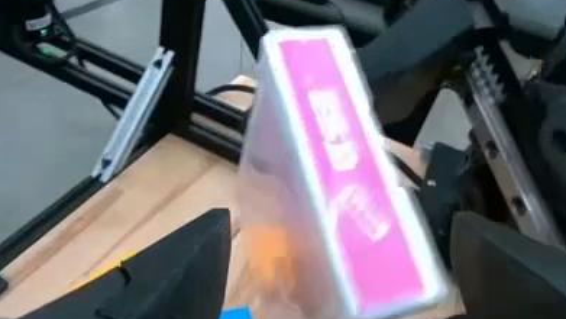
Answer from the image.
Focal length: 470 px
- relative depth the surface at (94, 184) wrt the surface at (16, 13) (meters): -0.101
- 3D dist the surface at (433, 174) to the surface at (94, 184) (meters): 0.384
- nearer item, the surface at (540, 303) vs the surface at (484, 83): surface at (540, 303)
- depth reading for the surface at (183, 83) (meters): 0.527
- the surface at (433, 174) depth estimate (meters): 0.569
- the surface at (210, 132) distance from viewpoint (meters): 0.563
